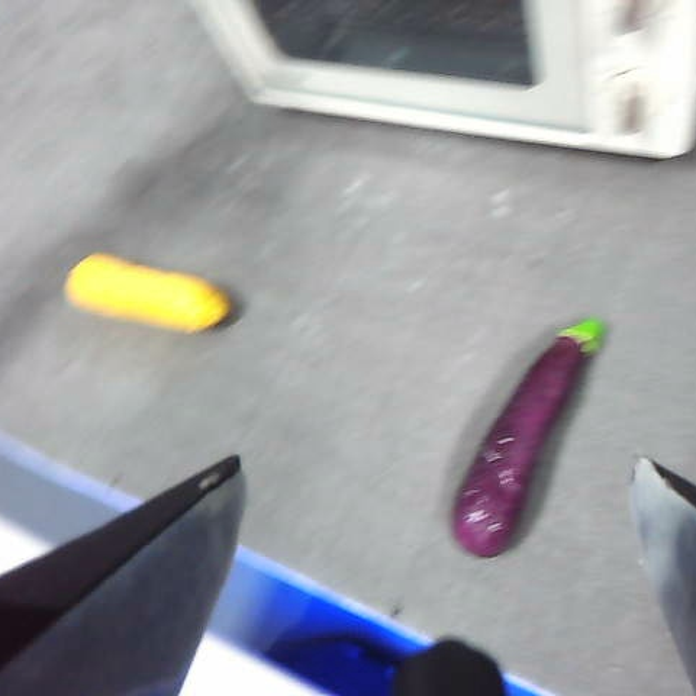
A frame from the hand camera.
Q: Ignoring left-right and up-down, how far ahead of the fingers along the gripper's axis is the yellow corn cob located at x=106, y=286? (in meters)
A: 0.36 meters
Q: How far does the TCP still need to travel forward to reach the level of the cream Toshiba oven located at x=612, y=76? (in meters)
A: 0.32 meters
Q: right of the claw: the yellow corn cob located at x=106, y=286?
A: no
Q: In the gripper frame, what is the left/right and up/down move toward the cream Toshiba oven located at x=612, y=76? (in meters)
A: right 0.11 meters, up 0.08 meters
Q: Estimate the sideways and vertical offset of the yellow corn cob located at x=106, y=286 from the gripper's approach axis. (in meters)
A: left 0.25 meters, down 0.06 meters
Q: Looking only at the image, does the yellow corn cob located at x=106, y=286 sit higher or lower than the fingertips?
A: higher
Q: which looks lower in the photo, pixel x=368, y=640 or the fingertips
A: pixel x=368, y=640
